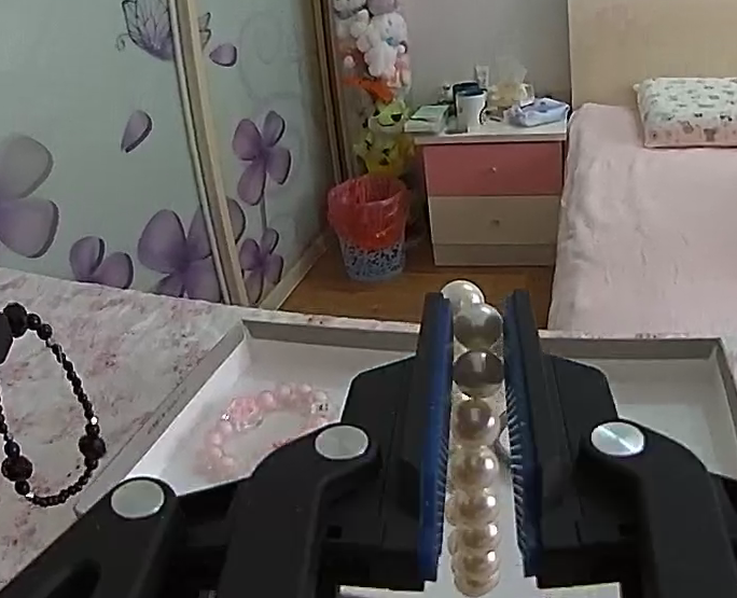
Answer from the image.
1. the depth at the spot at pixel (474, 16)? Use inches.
The spot at pixel (474, 16) sits about 83.1 inches away.
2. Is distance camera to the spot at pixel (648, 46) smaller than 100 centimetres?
nope
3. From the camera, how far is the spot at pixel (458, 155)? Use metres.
The depth is 1.999 metres.
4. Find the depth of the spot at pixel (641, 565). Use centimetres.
Depth: 6.3 centimetres.
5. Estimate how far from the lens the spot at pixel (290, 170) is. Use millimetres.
That's 2143 millimetres.
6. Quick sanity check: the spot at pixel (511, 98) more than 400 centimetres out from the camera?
nope
